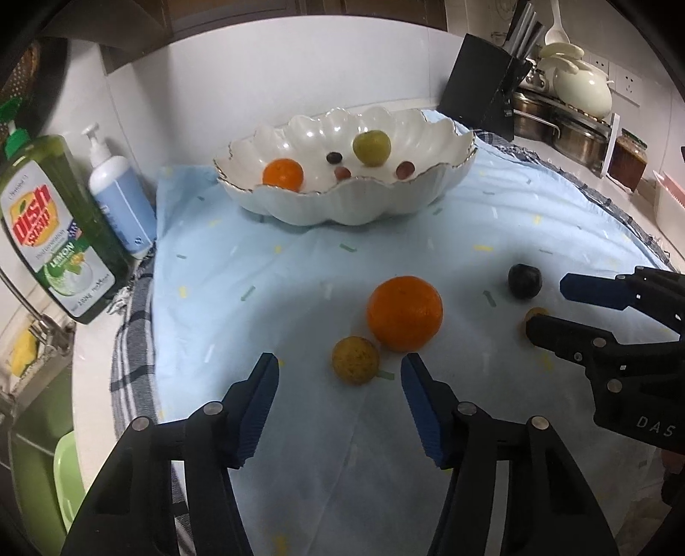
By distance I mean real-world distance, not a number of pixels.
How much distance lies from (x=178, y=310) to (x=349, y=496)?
186mm

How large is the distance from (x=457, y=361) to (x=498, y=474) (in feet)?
0.245

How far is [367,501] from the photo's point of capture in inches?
3.87

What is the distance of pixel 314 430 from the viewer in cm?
12.7

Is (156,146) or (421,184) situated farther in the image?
(156,146)

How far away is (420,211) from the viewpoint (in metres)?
0.244

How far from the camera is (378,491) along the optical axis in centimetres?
10.2

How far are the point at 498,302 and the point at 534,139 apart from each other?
1.985 feet

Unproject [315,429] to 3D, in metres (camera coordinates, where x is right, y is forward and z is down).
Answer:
(-0.013, 0.128, 0.074)

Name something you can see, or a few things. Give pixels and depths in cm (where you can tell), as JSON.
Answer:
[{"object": "black knife block", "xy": [480, 85], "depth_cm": 33.3}, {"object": "dark plum", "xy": [525, 281], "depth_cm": 15.5}, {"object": "blue pump bottle", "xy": [121, 200], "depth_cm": 20.5}, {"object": "light blue cloth", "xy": [300, 265], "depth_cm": 20.9}, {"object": "jar", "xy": [627, 155]}, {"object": "green fruit", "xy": [371, 147], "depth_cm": 28.2}]

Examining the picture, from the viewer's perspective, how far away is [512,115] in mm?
368

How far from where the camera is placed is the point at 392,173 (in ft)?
0.951

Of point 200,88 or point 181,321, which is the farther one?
point 200,88

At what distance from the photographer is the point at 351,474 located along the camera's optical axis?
0.110 metres

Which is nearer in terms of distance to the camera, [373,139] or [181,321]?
[181,321]

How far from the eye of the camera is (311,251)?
0.219m

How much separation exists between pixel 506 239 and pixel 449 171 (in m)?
0.090

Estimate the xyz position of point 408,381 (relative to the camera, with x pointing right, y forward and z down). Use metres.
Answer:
(0.028, 0.101, 0.037)
